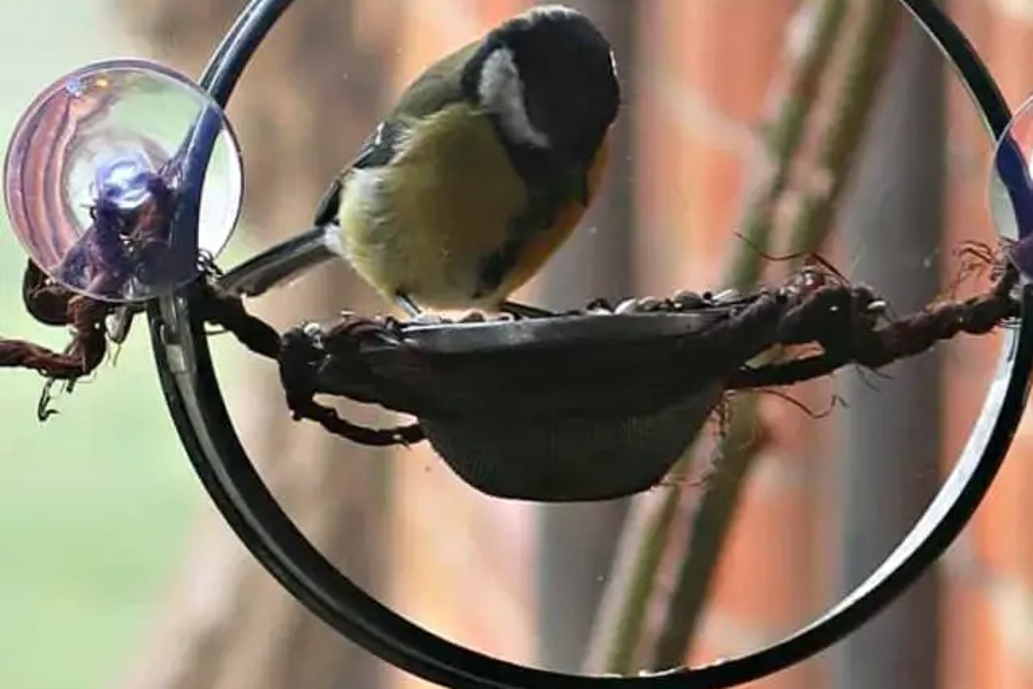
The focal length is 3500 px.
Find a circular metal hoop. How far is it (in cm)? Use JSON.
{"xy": [374, 617], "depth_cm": 88.8}
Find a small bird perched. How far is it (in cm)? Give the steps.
Pixel: (469, 170)
Endpoints: (236, 293), (611, 52)
Apparent size = sqrt((611 - 236)**2 + (293 - 52)**2) = 446 px
Real size ~ 11.6 cm
Distance from the camera = focal length * real size / apparent size = 3500 * 11.6 / 446 = 91.0 cm
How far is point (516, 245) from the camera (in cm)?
91.4
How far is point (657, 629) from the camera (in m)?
1.323
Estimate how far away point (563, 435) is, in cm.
85.3
